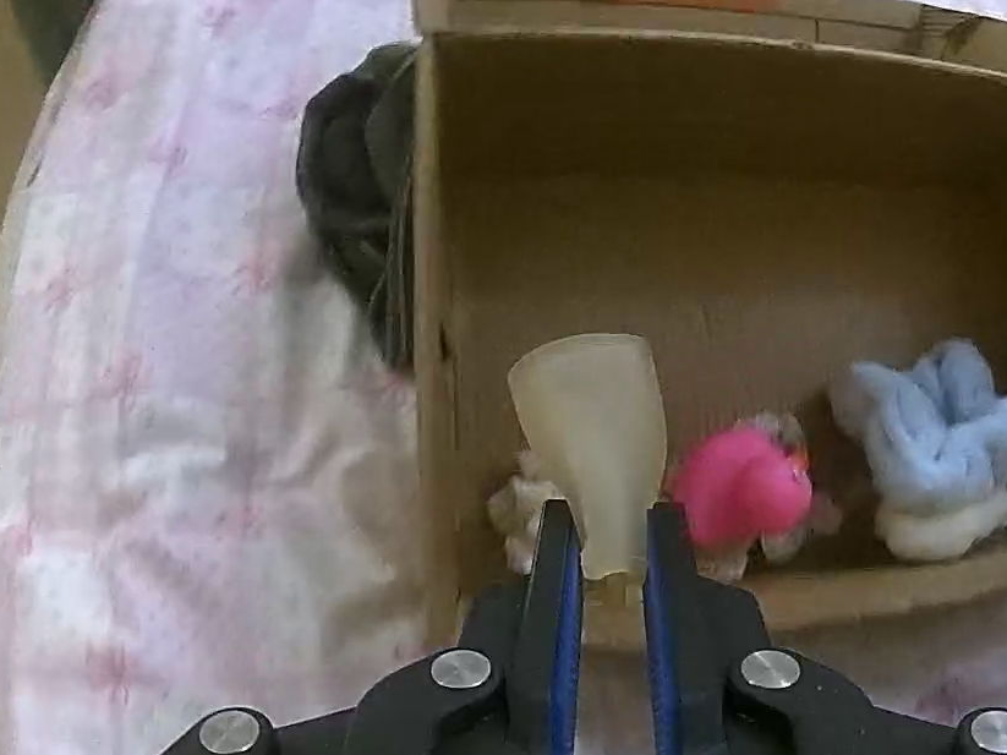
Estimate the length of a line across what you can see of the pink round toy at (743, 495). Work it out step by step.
Actual size ≈ 4.0 cm
Endpoints: (720, 432), (758, 536)
Size in pixels = √((758 − 720)² + (536 − 432)²) = 111 px
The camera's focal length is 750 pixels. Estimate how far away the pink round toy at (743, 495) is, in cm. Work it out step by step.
Distance from the camera = focal length × actual size ÷ size in pixels = 750 × 4.0 ÷ 111 = 27.0 cm
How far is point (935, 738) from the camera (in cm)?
6.6
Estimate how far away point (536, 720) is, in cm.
7.3
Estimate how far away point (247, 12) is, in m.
0.416
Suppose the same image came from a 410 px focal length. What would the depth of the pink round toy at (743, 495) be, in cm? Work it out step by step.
Distance from the camera = focal length × actual size ÷ size in pixels = 410 × 4.0 ÷ 111 = 14.8 cm
